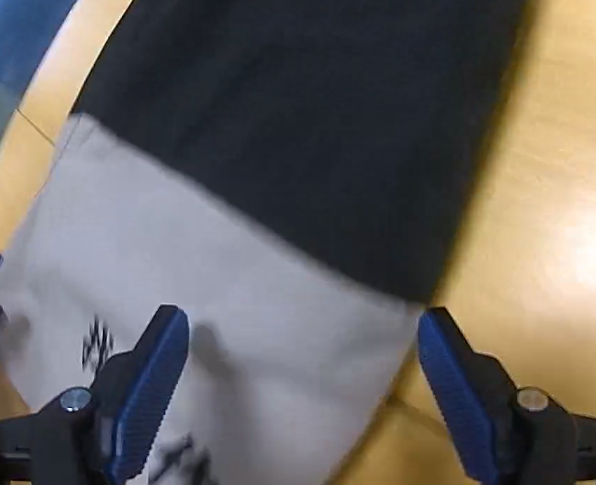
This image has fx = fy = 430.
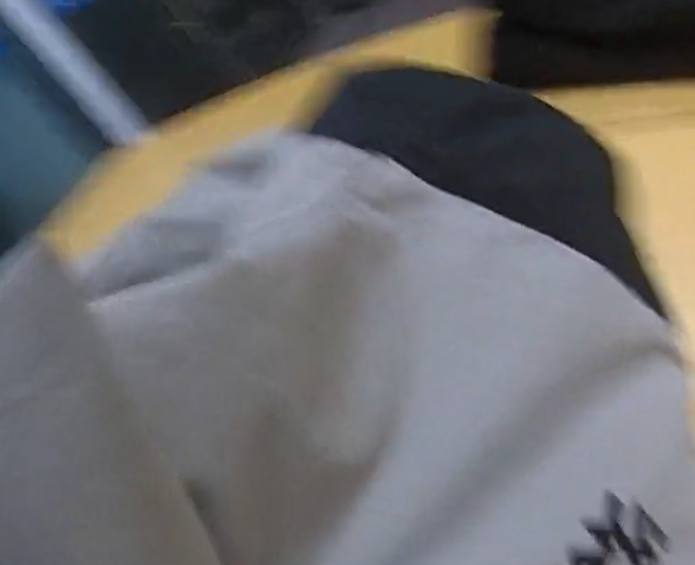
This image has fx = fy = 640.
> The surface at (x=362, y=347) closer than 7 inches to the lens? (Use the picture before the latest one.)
Yes.
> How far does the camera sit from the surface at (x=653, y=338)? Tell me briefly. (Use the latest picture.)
I'd estimate 6.8 inches.
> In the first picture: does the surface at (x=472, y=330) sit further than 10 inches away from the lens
No.
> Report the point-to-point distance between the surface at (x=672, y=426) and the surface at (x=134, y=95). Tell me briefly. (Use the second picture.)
My estimate is 96.9 inches.
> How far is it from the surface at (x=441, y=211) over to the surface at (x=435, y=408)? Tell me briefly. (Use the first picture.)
Around 2.6 inches.
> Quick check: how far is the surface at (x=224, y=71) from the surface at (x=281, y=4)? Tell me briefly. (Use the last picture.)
It's about 34.1 inches.
